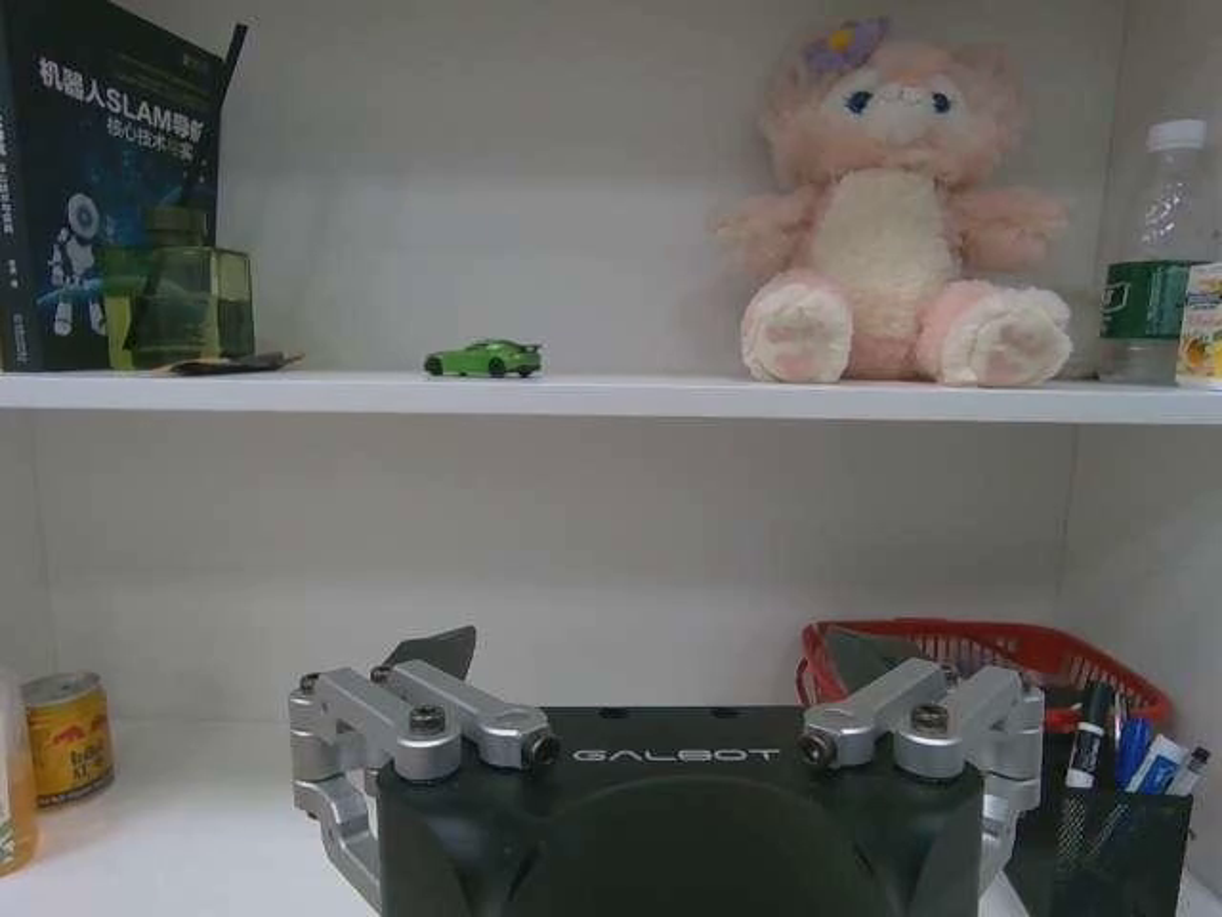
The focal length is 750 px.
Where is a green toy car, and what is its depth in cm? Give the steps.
Position in the image: (487, 356)
Opposite edges: (424, 358), (541, 358)
Apparent span = 541 − 424 = 117 px
True span ≈ 8.1 cm
Distance from the camera = focal length × true span / apparent span = 750 × 8.1 / 117 = 51.9 cm
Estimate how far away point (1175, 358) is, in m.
0.511
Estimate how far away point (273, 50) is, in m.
0.626
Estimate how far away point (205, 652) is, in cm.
71.9
